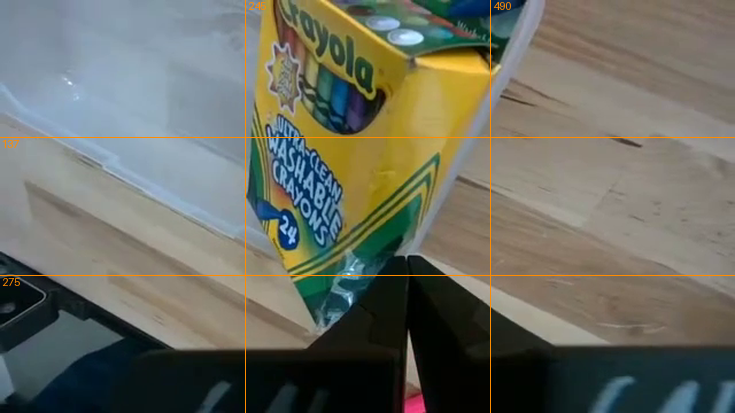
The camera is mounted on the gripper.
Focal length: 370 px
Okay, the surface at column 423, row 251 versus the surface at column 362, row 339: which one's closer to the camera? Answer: surface at column 362, row 339
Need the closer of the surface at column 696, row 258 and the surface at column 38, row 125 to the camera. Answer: surface at column 696, row 258
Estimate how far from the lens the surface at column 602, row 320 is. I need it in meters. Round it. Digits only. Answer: 0.17
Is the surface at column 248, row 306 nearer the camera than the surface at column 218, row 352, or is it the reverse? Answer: surface at column 218, row 352
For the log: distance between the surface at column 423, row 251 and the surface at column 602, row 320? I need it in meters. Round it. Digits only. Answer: 0.09
